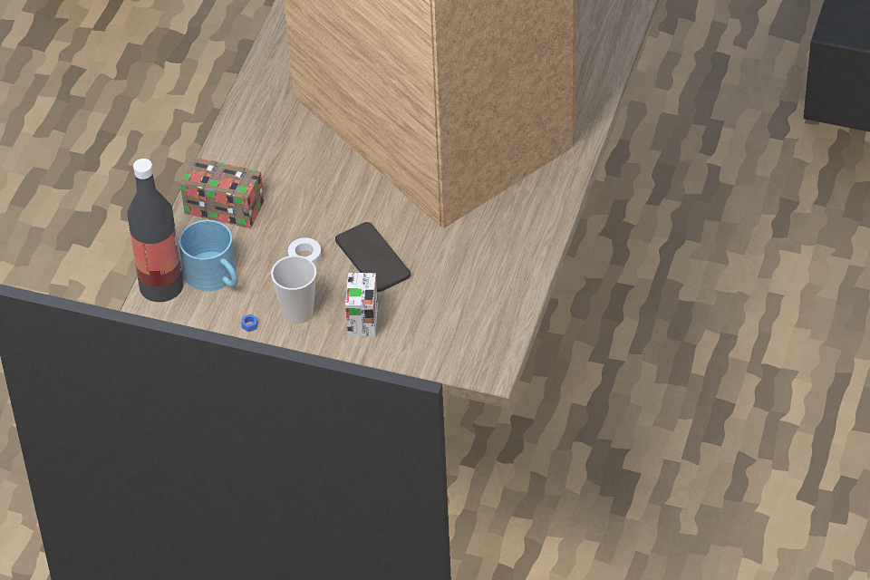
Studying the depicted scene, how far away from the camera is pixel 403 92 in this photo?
4.842m

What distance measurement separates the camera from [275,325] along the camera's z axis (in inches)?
191.53

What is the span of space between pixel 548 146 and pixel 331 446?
943 mm

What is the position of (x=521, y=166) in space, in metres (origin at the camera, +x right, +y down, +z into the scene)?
(0.152, -0.217, 5.042)

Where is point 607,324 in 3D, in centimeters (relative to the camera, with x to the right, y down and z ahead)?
(34.3, 6.9, 570.2)

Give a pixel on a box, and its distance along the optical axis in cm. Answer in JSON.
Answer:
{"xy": [222, 192], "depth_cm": 496.3}

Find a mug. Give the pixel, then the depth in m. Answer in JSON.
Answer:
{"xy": [207, 256], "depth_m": 4.967}

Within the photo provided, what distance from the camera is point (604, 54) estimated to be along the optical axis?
526.5cm

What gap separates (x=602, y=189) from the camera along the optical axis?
19.488 feet

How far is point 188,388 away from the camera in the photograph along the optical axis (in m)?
4.339

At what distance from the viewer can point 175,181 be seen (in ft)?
19.658

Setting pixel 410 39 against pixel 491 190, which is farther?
pixel 491 190

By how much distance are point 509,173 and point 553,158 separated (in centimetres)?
10.5

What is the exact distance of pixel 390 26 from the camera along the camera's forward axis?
4.755 metres

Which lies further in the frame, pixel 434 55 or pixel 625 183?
pixel 625 183

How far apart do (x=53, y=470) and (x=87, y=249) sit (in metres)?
1.308

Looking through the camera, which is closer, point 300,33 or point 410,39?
point 410,39

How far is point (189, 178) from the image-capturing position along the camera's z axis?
4.987 m

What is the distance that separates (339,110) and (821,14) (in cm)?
130.1
